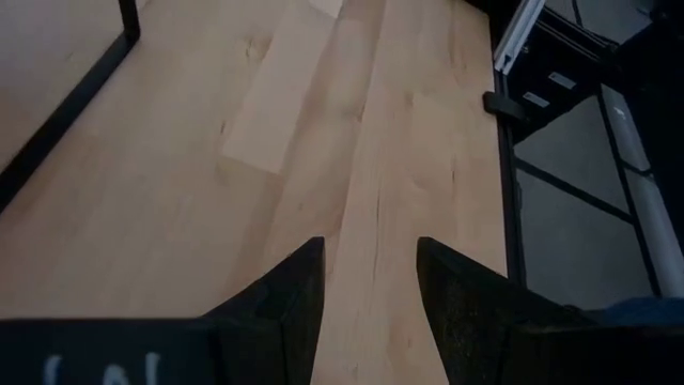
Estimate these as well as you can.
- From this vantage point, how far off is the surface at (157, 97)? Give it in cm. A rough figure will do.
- 23 cm
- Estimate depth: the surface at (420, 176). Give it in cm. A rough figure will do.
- 29 cm
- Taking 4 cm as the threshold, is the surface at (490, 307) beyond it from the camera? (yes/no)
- yes
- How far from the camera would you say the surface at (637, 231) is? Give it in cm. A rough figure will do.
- 193 cm
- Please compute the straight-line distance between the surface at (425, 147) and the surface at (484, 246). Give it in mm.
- 99 mm
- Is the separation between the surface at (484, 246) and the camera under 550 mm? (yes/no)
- yes
